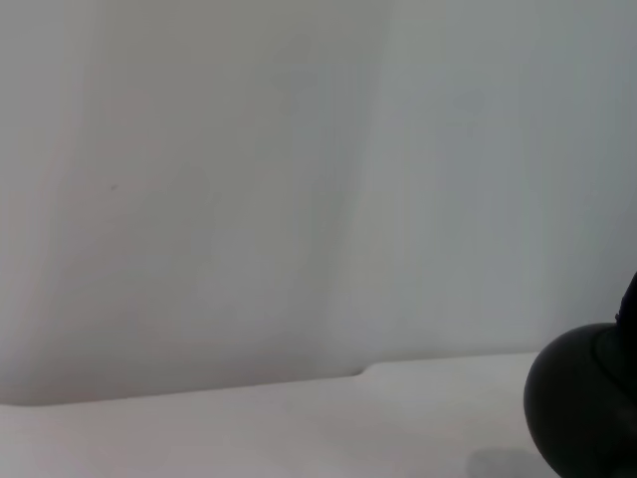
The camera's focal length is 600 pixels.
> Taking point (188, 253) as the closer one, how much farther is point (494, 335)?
29.2 cm
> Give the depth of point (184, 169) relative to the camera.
47.9 cm
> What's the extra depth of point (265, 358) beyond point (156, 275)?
9.0 cm
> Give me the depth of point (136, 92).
44.1 cm
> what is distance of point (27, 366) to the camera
45.0 cm
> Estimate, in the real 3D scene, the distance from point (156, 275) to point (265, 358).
14.7 cm
